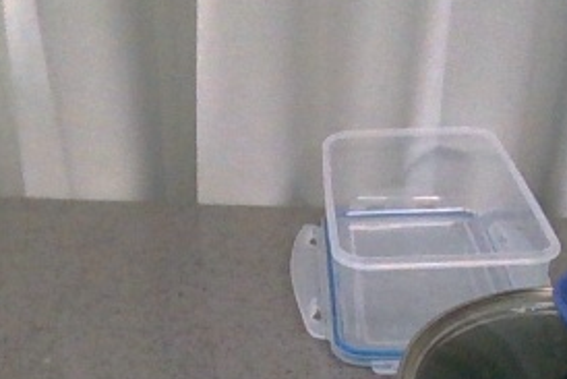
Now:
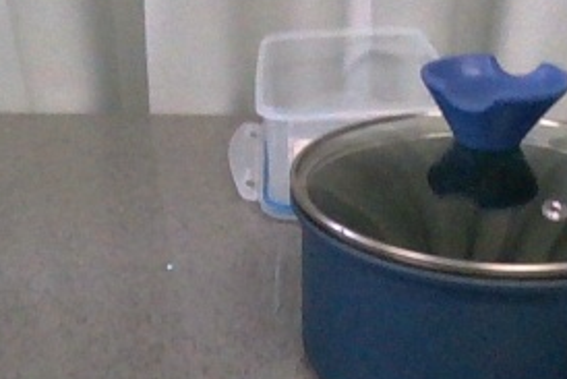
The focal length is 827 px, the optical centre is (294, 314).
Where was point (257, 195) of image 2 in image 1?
[326, 333]
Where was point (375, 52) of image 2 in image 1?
[442, 149]
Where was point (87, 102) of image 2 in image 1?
[132, 188]
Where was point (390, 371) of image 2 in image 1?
out of view
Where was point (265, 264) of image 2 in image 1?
out of view
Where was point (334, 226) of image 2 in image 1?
out of view
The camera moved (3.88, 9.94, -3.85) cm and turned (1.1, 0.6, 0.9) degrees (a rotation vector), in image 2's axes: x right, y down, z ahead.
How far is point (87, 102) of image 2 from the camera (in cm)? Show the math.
In image 1: (132, 188)
Lens distortion: small
Corrected for the turn = (132, 188) rotated by (-1.1, -0.6, -0.9) degrees = (122, 207)
Disparity in y = 207 - 102 = 105 px
Pixels from centre = 207 - 314 = -107 px
Depth = (focal length * move down - pixels from centre * move ahead) / disparity = (827 * 9.94 - (-107) * (-3.85)) / 105 = (8220.38 - 411.95) / 105 = 7808.43 / 105 = 74.4 cm
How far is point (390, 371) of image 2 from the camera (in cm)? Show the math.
In image 1: out of view, so can't triangulate
Estimated depth ~ 33.7 cm
